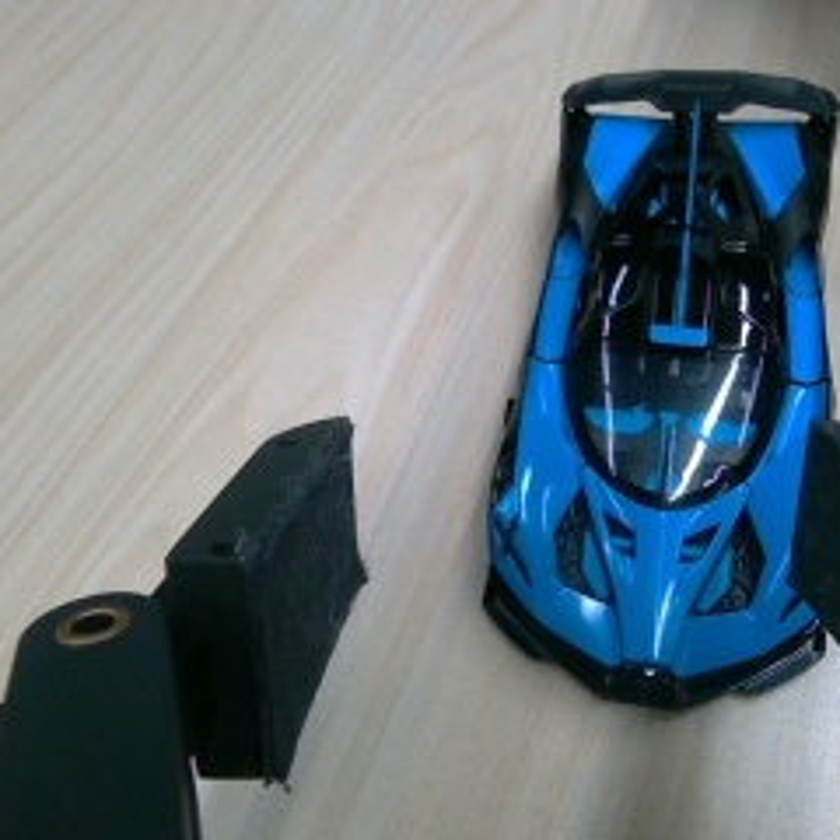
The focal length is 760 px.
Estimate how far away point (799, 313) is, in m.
0.163
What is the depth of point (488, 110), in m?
0.245
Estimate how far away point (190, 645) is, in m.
0.070
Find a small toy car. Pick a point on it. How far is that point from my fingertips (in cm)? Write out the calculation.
Where the fingertips would meet: pixel (575, 471), depth ≈ 11.4 cm
Small toy car: pixel (673, 400), depth ≈ 15.2 cm
Forward = object depth - fingertip depth = 15.2 - 11.4 = 3.8 cm
Right of the fingertips ≈ 2.3 cm
Down from the fingertips ≈ -1.1 cm
Straight-line distance = sqrt(forward^2 + right^2 + down^2) = sqrt(3.8^2 + 2.3^2 + (-1.1)^2) = 4.6 cm
